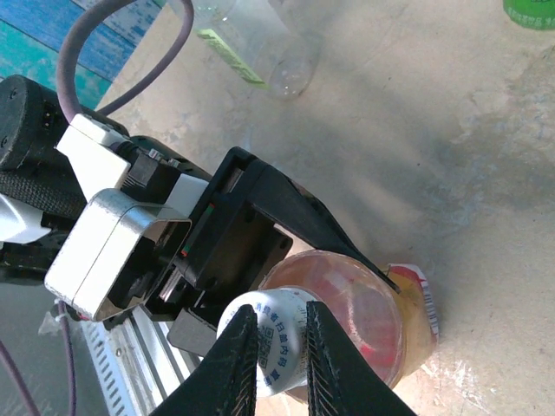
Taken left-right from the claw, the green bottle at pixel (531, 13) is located 0.172 meters right.
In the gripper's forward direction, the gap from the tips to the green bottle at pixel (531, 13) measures 0.203 meters.
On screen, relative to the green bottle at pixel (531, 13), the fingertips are lower.
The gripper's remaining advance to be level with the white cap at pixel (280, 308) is 0.006 meters.
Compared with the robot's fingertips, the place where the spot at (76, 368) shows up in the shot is lower.
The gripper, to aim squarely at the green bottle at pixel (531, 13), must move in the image up.
